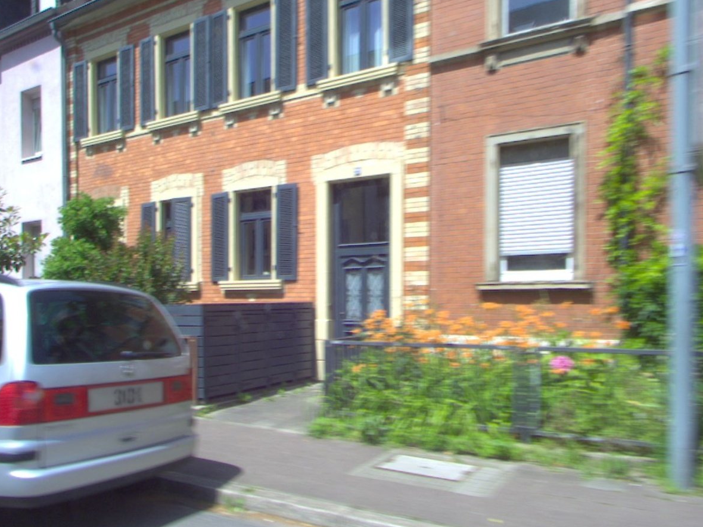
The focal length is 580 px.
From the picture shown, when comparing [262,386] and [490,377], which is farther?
[262,386]

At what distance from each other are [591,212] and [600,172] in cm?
50

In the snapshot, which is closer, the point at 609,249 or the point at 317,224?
the point at 609,249

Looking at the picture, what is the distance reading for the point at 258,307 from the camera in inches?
338

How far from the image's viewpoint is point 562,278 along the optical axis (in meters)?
8.14

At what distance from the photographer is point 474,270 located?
8.58m

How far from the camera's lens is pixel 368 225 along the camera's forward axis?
11.1 meters

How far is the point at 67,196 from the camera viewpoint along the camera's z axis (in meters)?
13.4

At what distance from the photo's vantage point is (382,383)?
250 inches

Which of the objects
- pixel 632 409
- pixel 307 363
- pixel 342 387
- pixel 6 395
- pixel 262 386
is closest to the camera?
pixel 6 395

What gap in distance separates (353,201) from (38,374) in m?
7.79

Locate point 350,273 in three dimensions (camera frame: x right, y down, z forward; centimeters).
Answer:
(-3, 16, 986)

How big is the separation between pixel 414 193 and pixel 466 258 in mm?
1269

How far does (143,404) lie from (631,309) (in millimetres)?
5863

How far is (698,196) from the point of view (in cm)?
457

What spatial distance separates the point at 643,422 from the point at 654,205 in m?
2.87

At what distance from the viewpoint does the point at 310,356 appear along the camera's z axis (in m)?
9.69

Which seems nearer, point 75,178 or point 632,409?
point 632,409

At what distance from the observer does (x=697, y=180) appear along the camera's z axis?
4.59 metres

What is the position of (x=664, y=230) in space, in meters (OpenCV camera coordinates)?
(3.73, -0.37, 7.20)

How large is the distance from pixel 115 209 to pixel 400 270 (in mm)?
5927

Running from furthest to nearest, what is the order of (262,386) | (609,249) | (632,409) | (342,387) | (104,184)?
(104,184) > (262,386) > (609,249) > (342,387) > (632,409)

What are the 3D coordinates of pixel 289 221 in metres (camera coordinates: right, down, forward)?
(-1.10, -0.70, 10.29)
